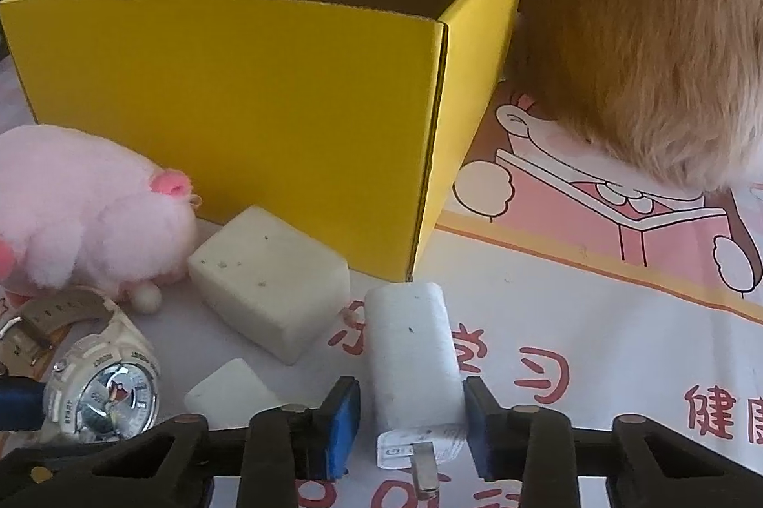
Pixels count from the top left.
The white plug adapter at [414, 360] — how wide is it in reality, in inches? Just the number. 0.9
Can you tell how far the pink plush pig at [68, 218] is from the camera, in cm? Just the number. 14.2
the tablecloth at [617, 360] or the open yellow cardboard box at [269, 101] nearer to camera open yellow cardboard box
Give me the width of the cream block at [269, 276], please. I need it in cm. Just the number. 6.0
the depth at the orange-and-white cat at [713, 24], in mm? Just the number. 208
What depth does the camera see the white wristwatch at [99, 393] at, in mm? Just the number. 129
